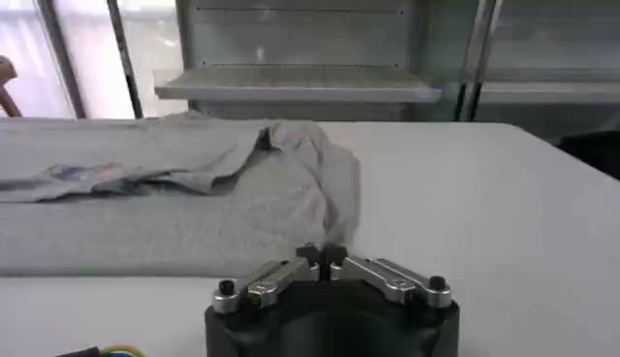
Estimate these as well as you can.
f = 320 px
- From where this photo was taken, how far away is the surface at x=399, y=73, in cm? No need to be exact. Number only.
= 123
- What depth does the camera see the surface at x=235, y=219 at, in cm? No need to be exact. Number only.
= 27
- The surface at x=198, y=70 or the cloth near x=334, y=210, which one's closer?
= cloth near x=334, y=210
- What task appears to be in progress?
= Folding a grey cloth
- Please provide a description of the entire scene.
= A grey garment or cloth, partly folded, lies on a white table, with a black and metallic gripper at the bottom of the view. Behind the table stand empty metal shelves, and bright light enters from the left. Part of a dark object with a yellow and blue edge is visible at the lower left.
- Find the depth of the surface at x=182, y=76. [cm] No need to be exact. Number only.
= 112
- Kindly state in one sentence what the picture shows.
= The picture shows a robotic gripper in front of a partly folded grey cloth on a white table, with empty shelves in the background.
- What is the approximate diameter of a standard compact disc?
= About 12 centimetres
